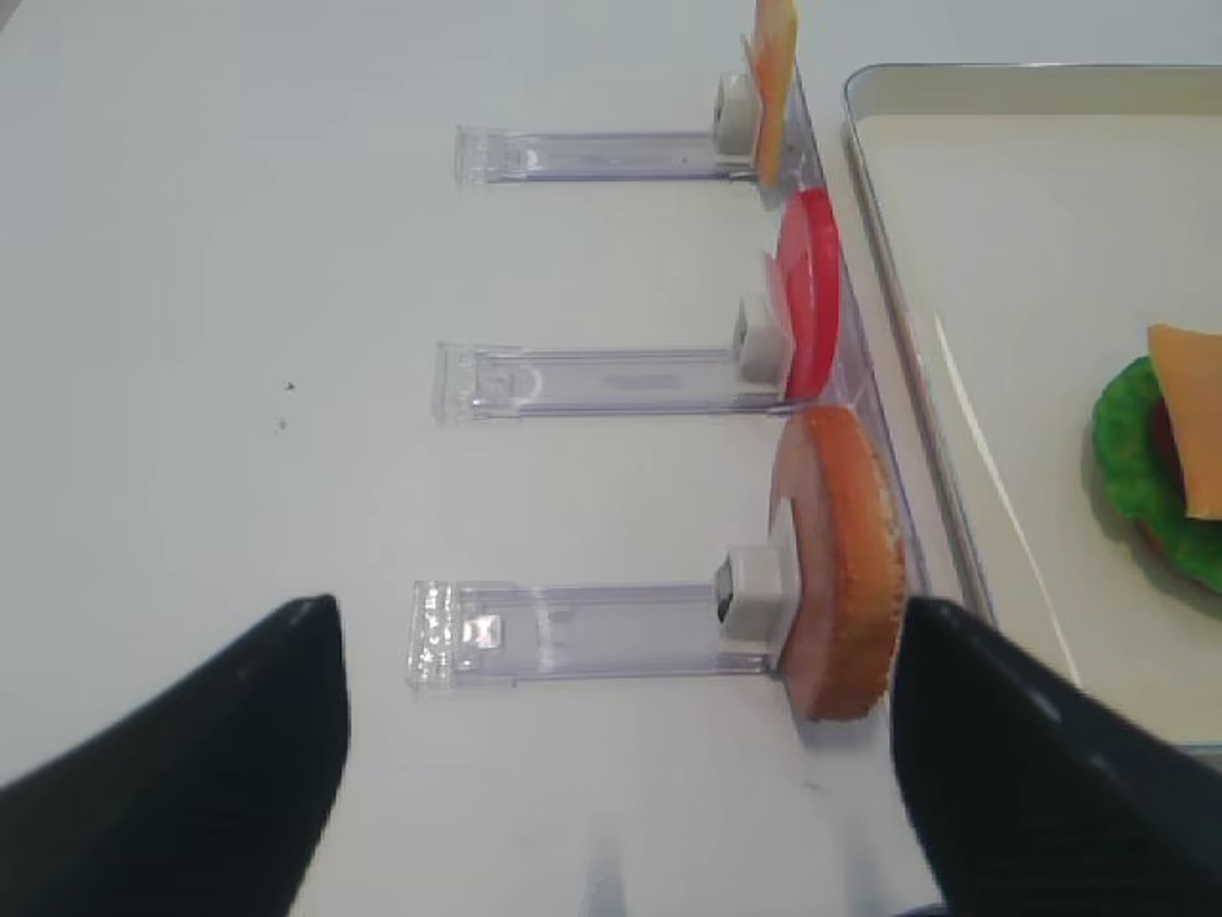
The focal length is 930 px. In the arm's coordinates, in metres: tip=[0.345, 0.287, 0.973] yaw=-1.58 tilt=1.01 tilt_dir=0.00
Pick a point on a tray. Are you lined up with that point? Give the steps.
Tray: at (1041, 199)
Where the gripper would land if lowered vertically: (626, 908)
Error right in the image ≈ 0.214 m
Error up in the image ≈ 0.316 m
Image right, in the arm's axes = (cos(yaw), sin(yaw)) = (cos(-1.58), sin(-1.58)) = (-0.009, -1.000)
Image up, in the arm's axes = (-sin(yaw), cos(yaw)) = (1.000, -0.009)
Move = error right × image right + error up × image up = 0.214 × (-0.009, -1.000) + 0.316 × (1.000, -0.009) = (0.314, -0.217) m
Target = tip + move = (0.345, 0.287) + (0.314, -0.217) = (0.659, 0.070) m
Distance to move = √(0.314² + (-0.217)²) = 0.382 m
Lined up (within 0.02 m)? 0.382 ≥ 0.02, so no
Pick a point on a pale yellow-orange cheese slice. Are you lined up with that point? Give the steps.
Pale yellow-orange cheese slice: at (1186, 358)
Where the gripper would land if lowered vertically: (626, 908)
Error right in the image ≈ 0.210 m
Error up in the image ≈ 0.172 m
Image right, in the arm's axes = (cos(yaw), sin(yaw)) = (cos(-1.58), sin(-1.58)) = (-0.009, -1.000)
Image up, in the arm's axes = (-sin(yaw), cos(yaw)) = (1.000, -0.009)
Move = error right × image right + error up × image up = 0.210 × (-0.009, -1.000) + 0.172 × (1.000, -0.009) = (0.170, -0.212) m
Target = tip + move = (0.345, 0.287) + (0.170, -0.212) = (0.515, 0.075) m
Distance to move = √(0.170² + (-0.212)²) = 0.272 m
Lined up (within 0.02 m)? 0.272 ≥ 0.02, so no
